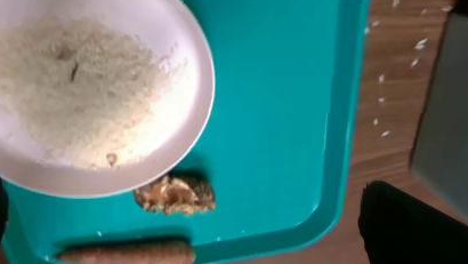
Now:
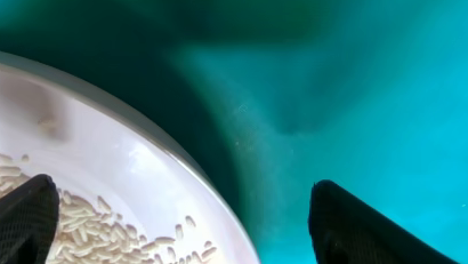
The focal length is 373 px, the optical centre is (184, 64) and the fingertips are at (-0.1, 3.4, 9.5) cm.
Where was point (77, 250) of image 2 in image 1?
[127, 62]
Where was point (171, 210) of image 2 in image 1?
[169, 39]
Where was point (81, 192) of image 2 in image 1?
[128, 33]
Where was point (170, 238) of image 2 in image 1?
[168, 56]
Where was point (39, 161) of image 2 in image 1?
[110, 17]
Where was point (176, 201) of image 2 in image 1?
[171, 34]
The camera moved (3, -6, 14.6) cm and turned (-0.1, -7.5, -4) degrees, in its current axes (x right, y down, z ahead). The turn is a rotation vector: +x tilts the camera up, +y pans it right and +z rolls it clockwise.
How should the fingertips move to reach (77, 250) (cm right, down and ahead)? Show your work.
In image 1: (127, 62)
Lens distortion: small
Without the rotation = (127, 62) rotated by (0.1, 7.5, 4) degrees = (177, 59)
Shift in y = 59 - 250 = -191 px
Pixels from centre = 59 - 64 = -5 px
Depth = (focal length * move down - pixels from centre * move ahead) / shift = (373 * (-6) - (-5) * 14.6) / (-191) = (-2238 - (-73)) / (-191) = -2165 / (-191) = 11.3 cm
Right of the camera = (x - centre x) * depth / focal length = (77 - 184) * 11.3 / 373 = -3.2 cm
Down from the camera = (y - centre y) * depth / focal length = (250 - 64) * 11.3 / 373 = 5.6 cm
Offset = (right, down, depth) - fingertips = (-3.2, 5.6, 11.3) - (-0.1, 3.4, 9.5) = (-3.1, 2.2, 1.8) cm
Would the fingertips close on that exact spot? no
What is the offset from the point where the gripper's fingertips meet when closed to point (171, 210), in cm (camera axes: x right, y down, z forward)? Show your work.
In image 1: (169, 39)
Lens distortion: small
Without the rotation = (169, 39) rotated by (0.1, 7.5, 4) degrees = (220, 39)
Shift in y = 39 - 210 = -171 px
Pixels from centre = 39 - 64 = -25 px
Depth = (focal length * move down - pixels from centre * move ahead) / shift = (373 * (-6) - (-25) * 14.6) / (-171) = (-2238 - (-365)) / (-171) = -1873 / (-171) = 11.0 cm
Right of the camera = (x - centre x) * depth / focal length = (171 - 184) * 11.0 / 373 = -0.4 cm
Down from the camera = (y - centre y) * depth / focal length = (210 - 64) * 11.0 / 373 = 4.3 cm
Offset = (right, down, depth) - fingertips = (-0.4, 4.3, 11.0) - (-0.1, 3.4, 9.5) = (-0.3, 0.9, 1.5) cm
Would the fingertips close on that exact spot? maybe
